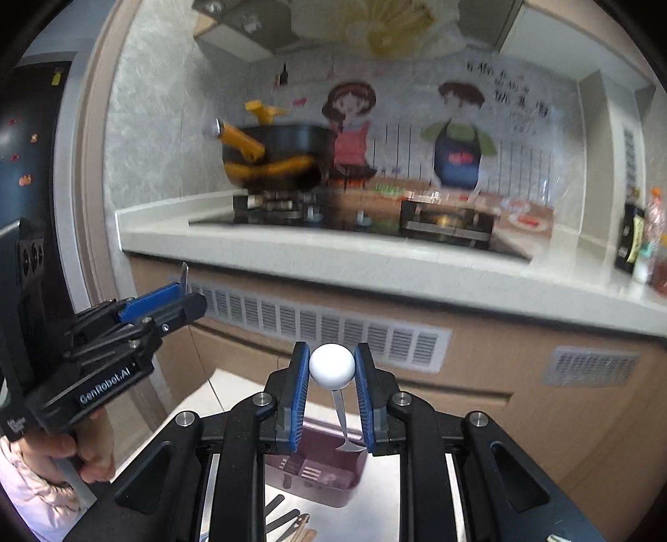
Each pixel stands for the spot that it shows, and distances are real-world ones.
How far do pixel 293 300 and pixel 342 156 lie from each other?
0.642 metres

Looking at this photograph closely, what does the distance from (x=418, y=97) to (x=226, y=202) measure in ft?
2.603

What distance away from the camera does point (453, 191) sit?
74.3 cm

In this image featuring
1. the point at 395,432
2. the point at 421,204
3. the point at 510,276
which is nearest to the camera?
the point at 395,432

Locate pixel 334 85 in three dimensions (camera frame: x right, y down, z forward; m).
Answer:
(0.011, -0.718, 0.732)

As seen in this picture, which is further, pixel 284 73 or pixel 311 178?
pixel 284 73

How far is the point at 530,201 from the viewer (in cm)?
64.9

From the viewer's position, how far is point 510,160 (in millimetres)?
631

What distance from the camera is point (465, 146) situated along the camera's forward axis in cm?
67.5

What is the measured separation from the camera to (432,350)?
0.353 m

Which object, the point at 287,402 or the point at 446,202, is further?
the point at 446,202

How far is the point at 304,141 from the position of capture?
50.6 centimetres

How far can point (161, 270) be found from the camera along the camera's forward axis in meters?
0.511

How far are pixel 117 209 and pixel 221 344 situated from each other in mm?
470

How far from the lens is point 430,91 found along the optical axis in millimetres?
638

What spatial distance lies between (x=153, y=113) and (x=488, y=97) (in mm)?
1061

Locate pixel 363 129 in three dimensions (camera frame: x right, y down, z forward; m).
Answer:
(0.108, -0.527, 0.770)

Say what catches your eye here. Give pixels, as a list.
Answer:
- cloth (375, 513)
- caddy (314, 476)
